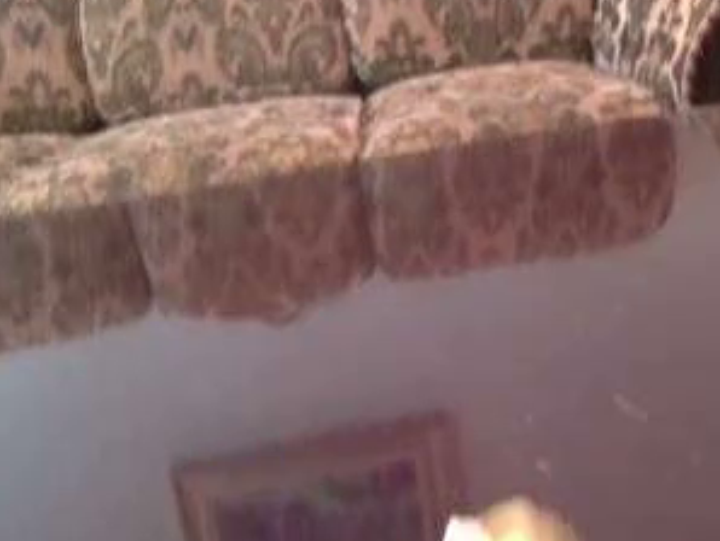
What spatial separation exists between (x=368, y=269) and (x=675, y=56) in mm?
828

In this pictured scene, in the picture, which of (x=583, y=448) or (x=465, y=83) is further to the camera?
(x=465, y=83)

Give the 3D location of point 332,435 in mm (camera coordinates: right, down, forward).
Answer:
(-13, 63, 402)

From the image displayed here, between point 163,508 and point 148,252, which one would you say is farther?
point 148,252

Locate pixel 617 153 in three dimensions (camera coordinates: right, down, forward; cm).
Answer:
(26.3, -9.2, 78.3)

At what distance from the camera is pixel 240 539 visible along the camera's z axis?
0.342m

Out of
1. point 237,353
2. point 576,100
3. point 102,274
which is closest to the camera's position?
point 237,353

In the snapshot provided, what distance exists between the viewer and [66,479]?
0.414m

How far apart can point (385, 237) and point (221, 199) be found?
23.7 centimetres

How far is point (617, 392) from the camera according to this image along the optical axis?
38.5 centimetres

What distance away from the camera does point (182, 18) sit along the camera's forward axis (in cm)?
177.3

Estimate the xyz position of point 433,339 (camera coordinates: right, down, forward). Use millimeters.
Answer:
(45, 31, 477)

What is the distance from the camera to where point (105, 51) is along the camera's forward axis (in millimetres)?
1786

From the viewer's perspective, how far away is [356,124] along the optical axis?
4.530ft

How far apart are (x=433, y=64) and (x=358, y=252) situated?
3.773 feet

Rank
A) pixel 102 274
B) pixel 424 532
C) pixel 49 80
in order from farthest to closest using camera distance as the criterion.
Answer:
pixel 49 80, pixel 102 274, pixel 424 532

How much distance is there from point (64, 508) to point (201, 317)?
0.197 meters

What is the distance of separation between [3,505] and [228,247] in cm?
32.5

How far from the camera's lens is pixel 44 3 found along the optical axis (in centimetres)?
179.0

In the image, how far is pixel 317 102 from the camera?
5.094 ft

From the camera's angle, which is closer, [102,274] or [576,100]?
[102,274]

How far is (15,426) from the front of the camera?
0.475 m

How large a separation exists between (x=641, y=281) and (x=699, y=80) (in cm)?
80.5
